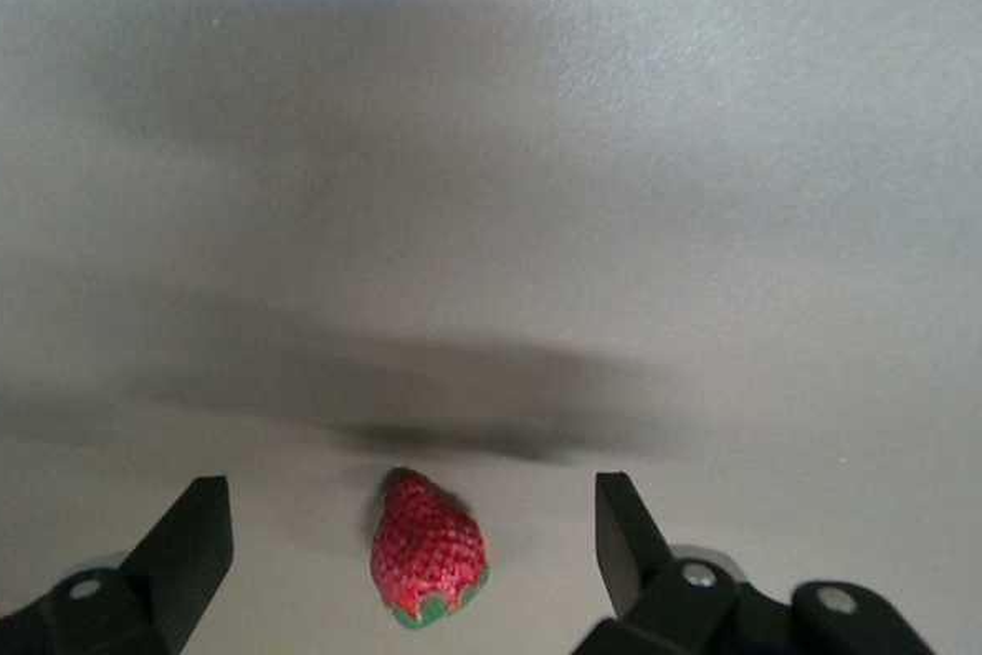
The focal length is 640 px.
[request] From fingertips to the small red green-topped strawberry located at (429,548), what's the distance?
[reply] around 1.7 centimetres
